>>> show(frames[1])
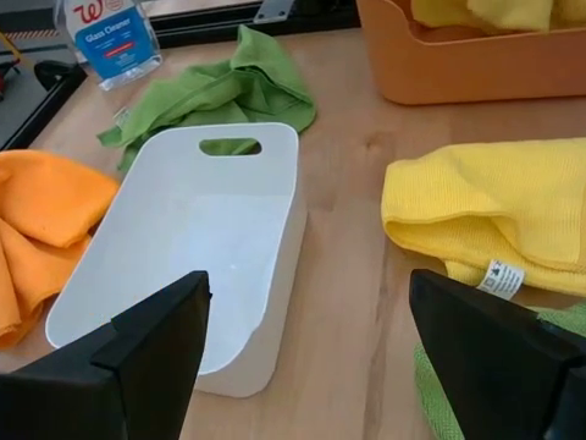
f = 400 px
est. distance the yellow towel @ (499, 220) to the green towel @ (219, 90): 11 inches
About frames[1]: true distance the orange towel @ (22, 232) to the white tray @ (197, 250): 7 inches
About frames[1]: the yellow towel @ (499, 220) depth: 11 inches
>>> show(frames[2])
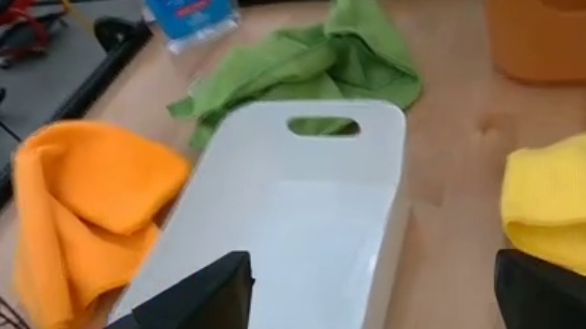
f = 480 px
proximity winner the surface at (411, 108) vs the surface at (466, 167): The surface at (466, 167)
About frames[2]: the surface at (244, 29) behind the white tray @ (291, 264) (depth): 11 inches
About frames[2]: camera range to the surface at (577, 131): 14 inches
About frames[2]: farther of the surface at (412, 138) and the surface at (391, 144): The surface at (412, 138)
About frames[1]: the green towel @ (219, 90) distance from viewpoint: 16 inches
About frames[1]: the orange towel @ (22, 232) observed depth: 15 inches
